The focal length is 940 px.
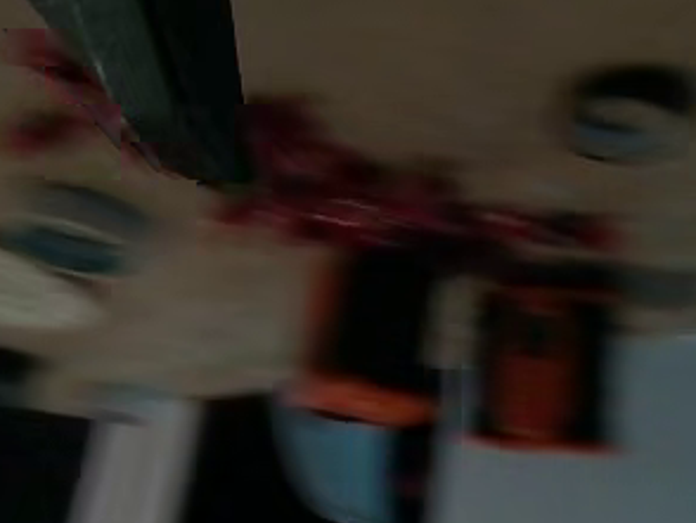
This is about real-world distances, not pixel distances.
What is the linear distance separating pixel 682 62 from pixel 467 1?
0.078 metres

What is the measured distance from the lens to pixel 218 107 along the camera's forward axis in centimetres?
8.9

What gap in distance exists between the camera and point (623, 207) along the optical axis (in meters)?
0.414

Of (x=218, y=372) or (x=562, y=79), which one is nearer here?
(x=562, y=79)

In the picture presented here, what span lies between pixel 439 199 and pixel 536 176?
4.8 centimetres

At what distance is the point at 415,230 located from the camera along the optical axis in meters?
0.455

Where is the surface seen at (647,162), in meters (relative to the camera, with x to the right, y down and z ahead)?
(0.124, -0.040, 0.375)

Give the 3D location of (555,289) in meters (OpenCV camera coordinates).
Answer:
(0.111, 0.016, 0.484)

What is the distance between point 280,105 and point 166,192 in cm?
11.6

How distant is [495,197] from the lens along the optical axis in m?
0.428

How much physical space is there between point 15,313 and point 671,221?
19.62 inches

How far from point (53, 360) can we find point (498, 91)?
24.87 inches

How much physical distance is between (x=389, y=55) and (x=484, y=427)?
0.707ft

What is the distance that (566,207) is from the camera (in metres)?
0.423

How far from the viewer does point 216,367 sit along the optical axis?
2.663ft

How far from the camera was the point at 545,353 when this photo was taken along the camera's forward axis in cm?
46.6

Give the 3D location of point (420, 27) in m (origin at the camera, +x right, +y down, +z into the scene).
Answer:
(0.026, -0.080, 0.320)

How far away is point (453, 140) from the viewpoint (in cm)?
38.7

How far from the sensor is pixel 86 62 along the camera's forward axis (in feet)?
0.256
